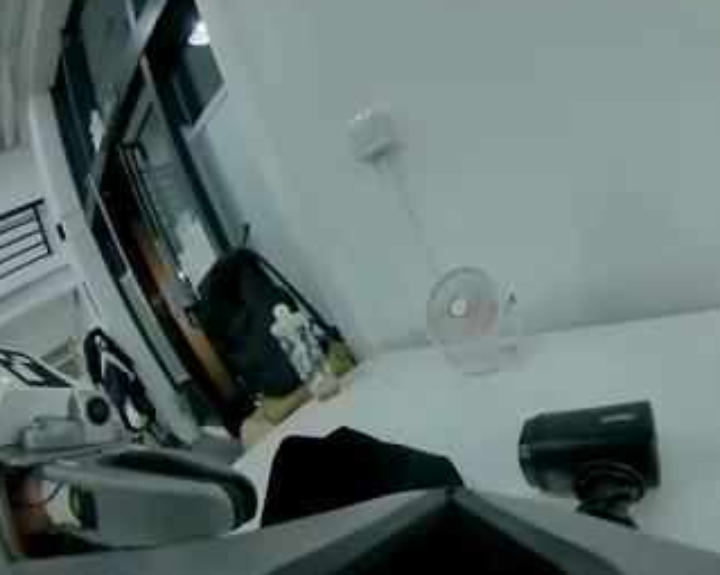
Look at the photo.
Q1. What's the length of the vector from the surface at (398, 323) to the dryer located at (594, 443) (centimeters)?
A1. My estimate is 71.4 centimeters.

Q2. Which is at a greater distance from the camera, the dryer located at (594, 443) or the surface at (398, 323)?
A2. The farther one is the surface at (398, 323).

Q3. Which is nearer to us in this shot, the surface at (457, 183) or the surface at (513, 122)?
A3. Closer: the surface at (513, 122)

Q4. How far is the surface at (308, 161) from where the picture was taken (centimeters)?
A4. I'd estimate 90.7 centimeters.

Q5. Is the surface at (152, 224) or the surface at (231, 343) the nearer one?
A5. the surface at (231, 343)

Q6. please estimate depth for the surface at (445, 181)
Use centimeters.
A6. About 68.4 centimeters from the camera.

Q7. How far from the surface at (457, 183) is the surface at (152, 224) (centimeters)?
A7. Close to 241.7 centimeters.

